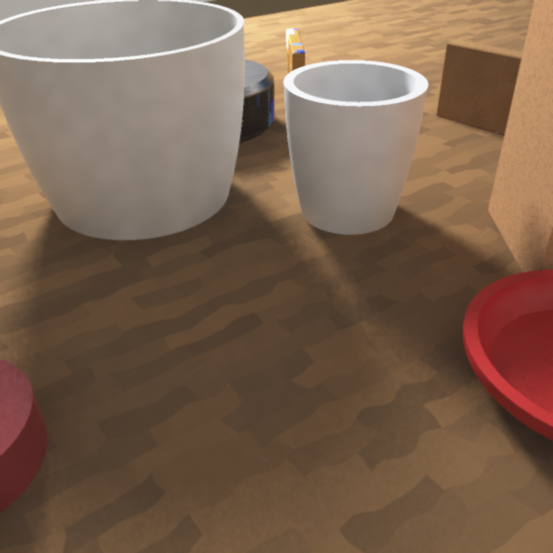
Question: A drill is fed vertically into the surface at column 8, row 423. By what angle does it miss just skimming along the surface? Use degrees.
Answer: 90 degrees

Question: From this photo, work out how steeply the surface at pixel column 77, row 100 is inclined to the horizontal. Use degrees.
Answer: 87 degrees

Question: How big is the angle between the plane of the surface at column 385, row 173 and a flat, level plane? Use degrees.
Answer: 82 degrees

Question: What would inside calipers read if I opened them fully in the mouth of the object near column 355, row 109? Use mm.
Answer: 57 millimeters

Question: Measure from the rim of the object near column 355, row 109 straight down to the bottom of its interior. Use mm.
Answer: 64 millimeters

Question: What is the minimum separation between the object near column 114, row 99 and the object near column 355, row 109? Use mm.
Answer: 21 millimeters

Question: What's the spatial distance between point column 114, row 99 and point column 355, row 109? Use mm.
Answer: 98 millimeters

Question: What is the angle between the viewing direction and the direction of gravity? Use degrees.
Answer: 54 degrees

